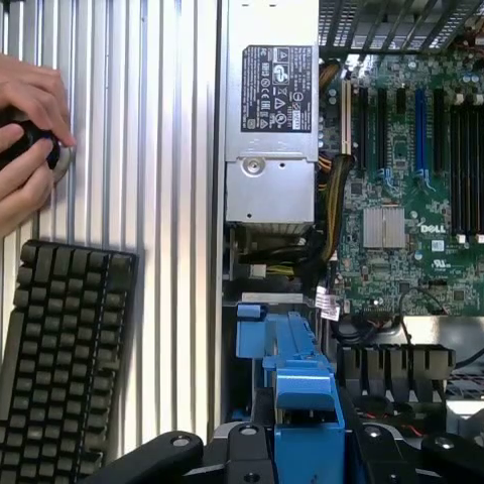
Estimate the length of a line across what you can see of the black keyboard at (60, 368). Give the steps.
Real span ~ 11.6 cm
Opposite edges: (4, 359), (116, 378)
Apparent span = sqrt((116 - 4)**2 + (378 - 359)**2) = 114 px
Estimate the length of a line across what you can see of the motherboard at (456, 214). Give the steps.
Real span ~ 28.4 cm
Opposite edges: (456, 48), (456, 314)
Apparent span = 314 - 48 = 266 px
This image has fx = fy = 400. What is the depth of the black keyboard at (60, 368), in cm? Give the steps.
Depth = focal length * real span / apparent span = 400 * 11.6 / 114 = 40.7 cm
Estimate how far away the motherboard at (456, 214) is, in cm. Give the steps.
Depth = focal length * real span / apparent span = 400 * 28.4 / 266 = 42.7 cm
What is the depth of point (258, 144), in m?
0.278
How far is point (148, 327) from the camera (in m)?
0.443
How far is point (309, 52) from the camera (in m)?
0.281
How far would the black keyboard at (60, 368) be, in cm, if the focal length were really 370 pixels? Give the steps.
Depth = focal length * real span / apparent span = 370 * 11.6 / 114 = 37.6 cm
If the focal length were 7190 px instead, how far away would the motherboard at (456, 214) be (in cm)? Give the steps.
Depth = focal length * real span / apparent span = 7190 * 28.4 / 266 = 767.7 cm
